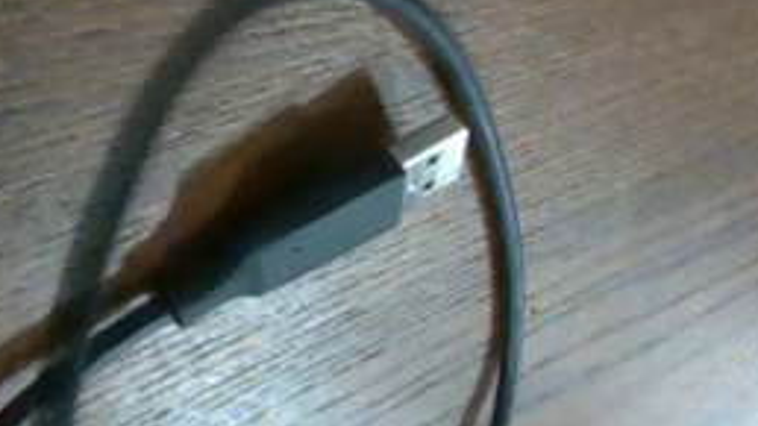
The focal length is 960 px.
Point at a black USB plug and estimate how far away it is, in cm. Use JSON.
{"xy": [339, 210], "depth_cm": 13.6}
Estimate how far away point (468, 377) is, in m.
0.19
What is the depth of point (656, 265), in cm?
22.1
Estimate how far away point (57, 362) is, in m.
0.12
